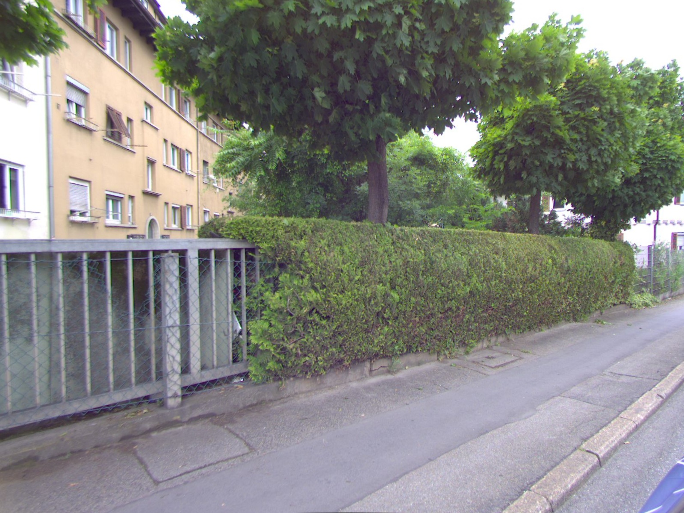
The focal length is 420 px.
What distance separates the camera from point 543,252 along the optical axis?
6.81 meters

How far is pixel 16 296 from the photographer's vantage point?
8.91ft

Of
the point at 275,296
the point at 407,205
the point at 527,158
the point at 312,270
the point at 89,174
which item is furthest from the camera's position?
the point at 89,174

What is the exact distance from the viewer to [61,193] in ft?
41.5

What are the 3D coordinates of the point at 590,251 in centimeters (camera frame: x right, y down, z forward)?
(489, -9, 824)

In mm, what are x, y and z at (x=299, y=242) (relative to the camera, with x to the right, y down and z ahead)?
(-377, -120, 3759)

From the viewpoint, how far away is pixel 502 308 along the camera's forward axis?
6.12m

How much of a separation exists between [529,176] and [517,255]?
1.64 meters

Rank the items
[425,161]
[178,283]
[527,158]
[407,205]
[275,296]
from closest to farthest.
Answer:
1. [178,283]
2. [275,296]
3. [527,158]
4. [407,205]
5. [425,161]

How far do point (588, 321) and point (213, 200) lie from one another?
81.9 ft

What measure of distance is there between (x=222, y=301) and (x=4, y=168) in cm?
1015

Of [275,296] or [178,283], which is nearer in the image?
[178,283]

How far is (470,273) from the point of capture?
545cm

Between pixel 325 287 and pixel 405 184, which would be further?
pixel 405 184

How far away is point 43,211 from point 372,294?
11.5 m

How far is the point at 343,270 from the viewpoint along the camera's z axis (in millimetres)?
4005

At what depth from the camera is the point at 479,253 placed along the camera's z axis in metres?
5.58

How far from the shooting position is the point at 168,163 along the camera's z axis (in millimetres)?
20965

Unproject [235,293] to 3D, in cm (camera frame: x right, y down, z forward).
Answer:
(-97, 32, 393)

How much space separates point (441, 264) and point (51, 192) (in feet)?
38.6

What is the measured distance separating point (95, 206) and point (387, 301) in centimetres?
1347

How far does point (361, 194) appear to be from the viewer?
38.8 ft

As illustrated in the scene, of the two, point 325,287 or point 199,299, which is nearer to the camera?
point 199,299
